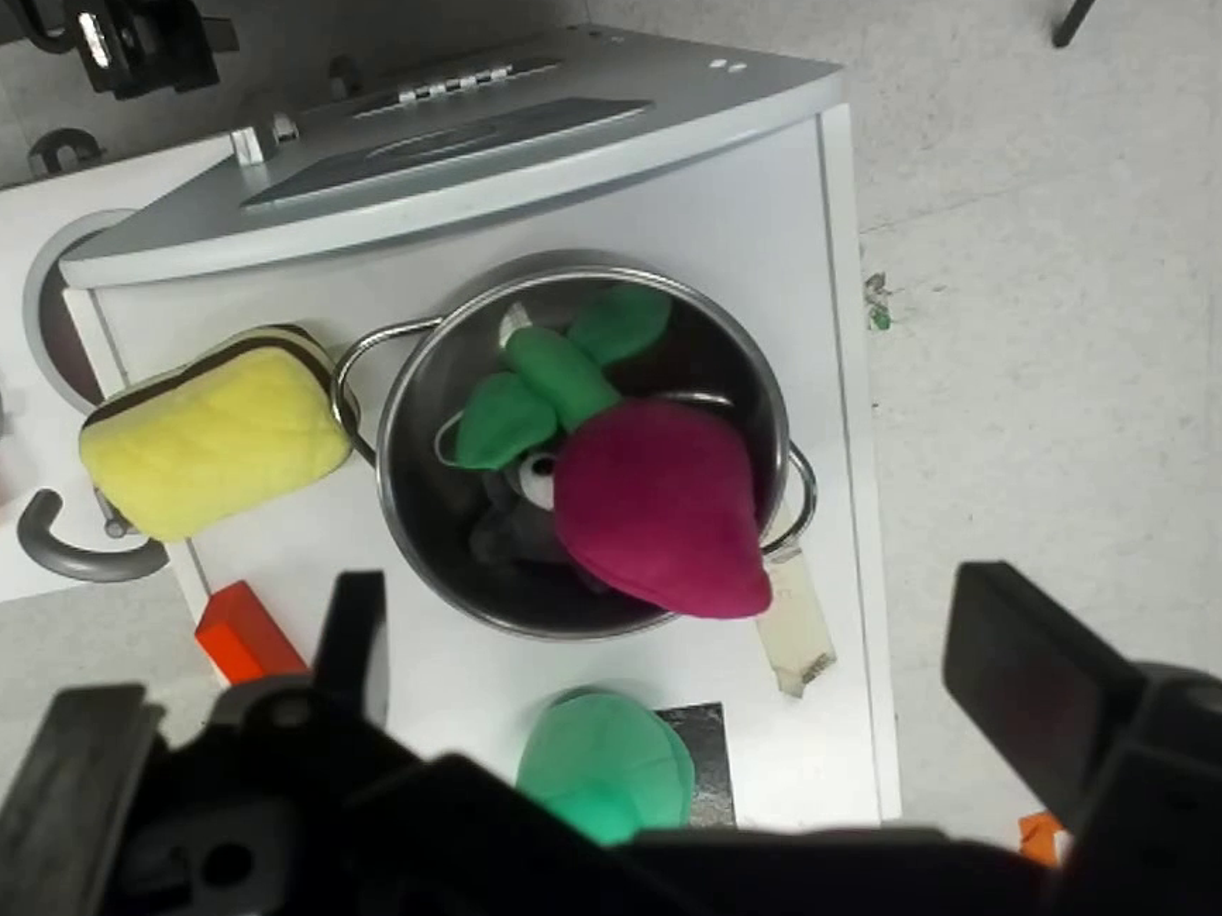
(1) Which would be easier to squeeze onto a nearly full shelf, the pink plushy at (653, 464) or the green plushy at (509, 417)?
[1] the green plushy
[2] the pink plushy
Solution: [1]
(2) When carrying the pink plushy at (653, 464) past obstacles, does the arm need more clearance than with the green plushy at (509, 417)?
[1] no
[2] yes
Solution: [2]
